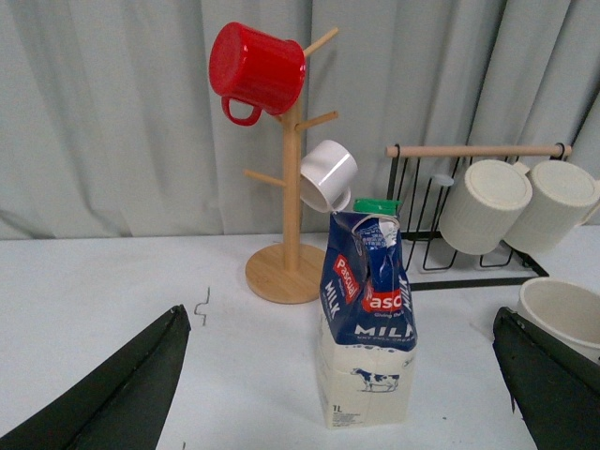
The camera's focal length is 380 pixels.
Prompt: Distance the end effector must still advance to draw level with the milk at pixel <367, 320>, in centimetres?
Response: 12 cm

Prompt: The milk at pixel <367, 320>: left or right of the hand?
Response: Right

